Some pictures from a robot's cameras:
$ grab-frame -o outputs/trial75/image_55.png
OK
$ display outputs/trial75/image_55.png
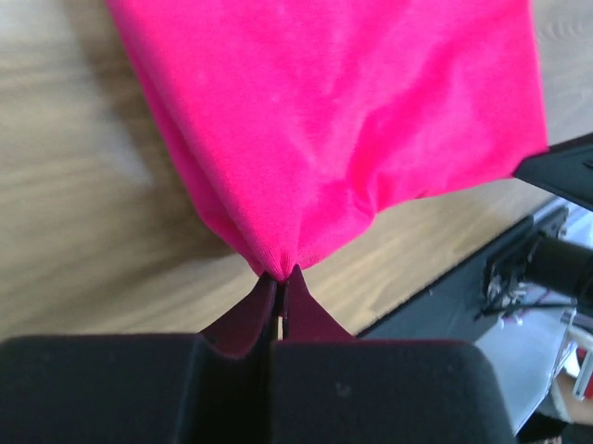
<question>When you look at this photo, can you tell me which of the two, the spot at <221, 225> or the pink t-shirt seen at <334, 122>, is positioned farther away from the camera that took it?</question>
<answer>The pink t-shirt seen at <334, 122>, it's more distant.</answer>
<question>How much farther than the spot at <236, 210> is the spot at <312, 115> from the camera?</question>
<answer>2.9 cm behind.</answer>
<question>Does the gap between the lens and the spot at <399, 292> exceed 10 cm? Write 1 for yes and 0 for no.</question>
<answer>1</answer>
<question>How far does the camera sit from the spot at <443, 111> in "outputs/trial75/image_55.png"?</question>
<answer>That's 20.5 cm.</answer>
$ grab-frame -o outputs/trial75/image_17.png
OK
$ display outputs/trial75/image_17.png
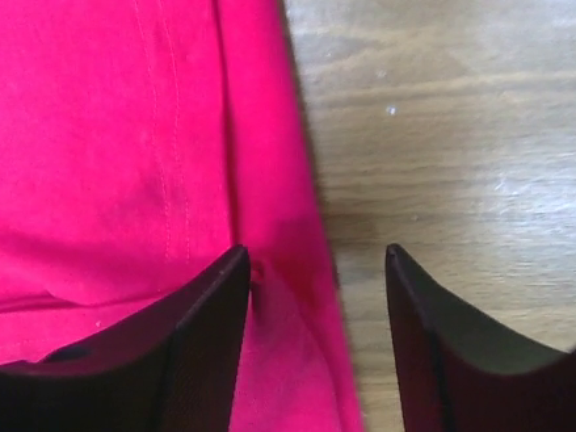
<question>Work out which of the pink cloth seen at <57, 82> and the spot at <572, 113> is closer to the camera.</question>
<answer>The closer one is the spot at <572, 113>.</answer>
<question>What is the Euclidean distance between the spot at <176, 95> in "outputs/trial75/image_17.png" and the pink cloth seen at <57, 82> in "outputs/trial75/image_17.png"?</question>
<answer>3.9 cm or so.</answer>
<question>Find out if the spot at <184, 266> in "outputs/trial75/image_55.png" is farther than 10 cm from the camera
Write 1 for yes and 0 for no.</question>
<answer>1</answer>
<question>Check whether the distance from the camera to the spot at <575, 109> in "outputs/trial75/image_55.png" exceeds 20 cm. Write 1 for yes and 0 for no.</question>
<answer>1</answer>
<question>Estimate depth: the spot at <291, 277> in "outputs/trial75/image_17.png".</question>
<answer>The camera is 16.9 cm from the spot at <291, 277> in "outputs/trial75/image_17.png".</answer>
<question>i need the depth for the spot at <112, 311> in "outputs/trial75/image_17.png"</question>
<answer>Estimated at 18.1 cm.</answer>
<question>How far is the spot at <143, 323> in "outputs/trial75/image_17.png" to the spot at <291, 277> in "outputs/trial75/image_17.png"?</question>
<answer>Looks like 7.9 cm.</answer>
